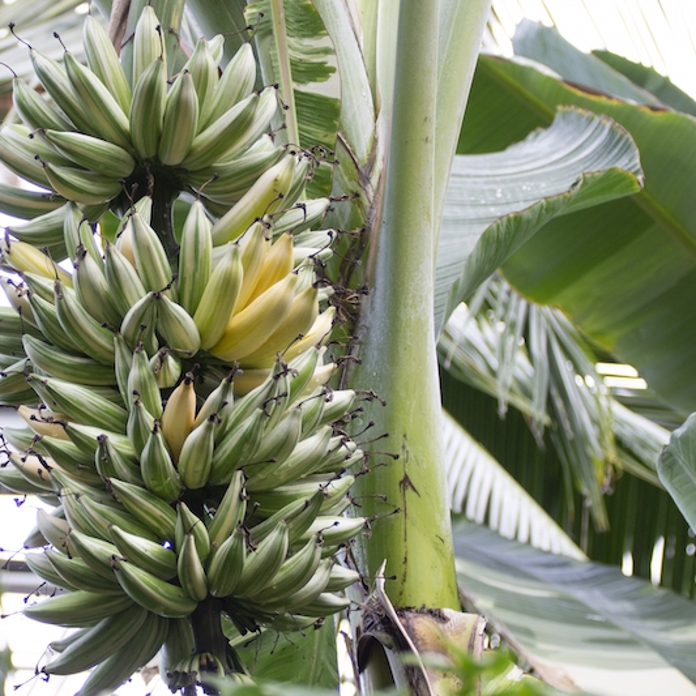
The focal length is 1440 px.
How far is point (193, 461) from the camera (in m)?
1.693
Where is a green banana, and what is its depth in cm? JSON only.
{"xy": [76, 609], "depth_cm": 171.5}
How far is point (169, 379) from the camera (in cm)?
173.1
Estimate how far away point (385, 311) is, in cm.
198.0
